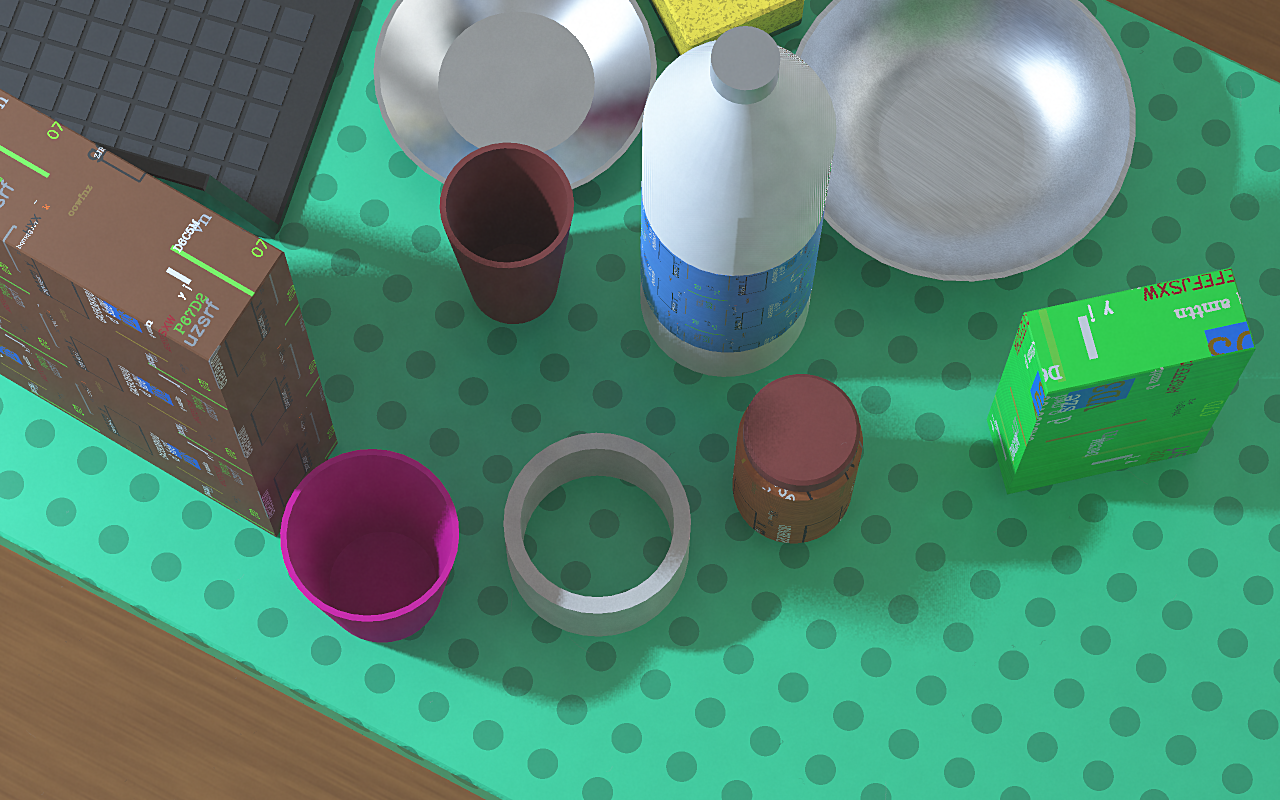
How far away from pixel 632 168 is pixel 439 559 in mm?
242

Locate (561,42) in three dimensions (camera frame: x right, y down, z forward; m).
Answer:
(-0.042, -0.190, 1.784)

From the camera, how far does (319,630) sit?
1.691 metres

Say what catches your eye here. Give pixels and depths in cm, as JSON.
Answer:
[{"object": "cup", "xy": [508, 225], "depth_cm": 172.9}, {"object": "bottle", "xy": [733, 202], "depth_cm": 150.4}]

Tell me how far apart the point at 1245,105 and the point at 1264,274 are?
0.095 metres

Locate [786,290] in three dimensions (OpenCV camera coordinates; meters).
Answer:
(0.071, -0.053, 1.631)

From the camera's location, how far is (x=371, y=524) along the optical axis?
169.3 centimetres

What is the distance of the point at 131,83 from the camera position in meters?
1.766

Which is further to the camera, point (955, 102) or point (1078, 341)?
point (955, 102)

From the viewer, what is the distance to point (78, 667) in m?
2.627

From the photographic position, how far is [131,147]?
69.10 inches

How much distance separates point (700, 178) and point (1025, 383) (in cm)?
20.6

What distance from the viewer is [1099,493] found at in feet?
5.625

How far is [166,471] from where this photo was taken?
171.2 cm

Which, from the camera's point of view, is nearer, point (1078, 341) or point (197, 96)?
point (1078, 341)

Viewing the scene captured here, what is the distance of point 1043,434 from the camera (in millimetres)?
1618

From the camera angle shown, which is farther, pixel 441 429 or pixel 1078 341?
pixel 441 429

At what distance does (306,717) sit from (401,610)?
41.03 inches
